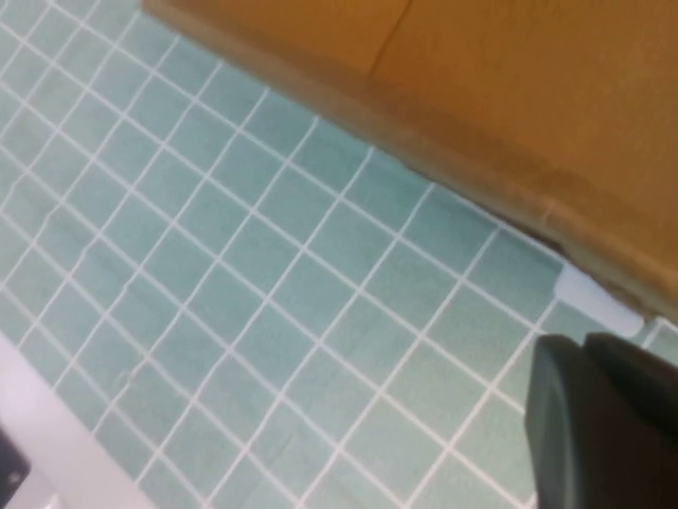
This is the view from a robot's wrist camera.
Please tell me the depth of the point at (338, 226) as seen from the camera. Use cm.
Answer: 41.2
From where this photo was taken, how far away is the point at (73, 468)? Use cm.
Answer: 43.3
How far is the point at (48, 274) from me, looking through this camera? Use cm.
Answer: 48.5
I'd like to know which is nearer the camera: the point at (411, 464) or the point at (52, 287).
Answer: point at (411, 464)
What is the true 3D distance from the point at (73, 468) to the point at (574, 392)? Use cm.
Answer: 41.8
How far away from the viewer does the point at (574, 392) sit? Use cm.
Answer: 8.9
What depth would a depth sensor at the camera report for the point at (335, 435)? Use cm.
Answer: 37.8
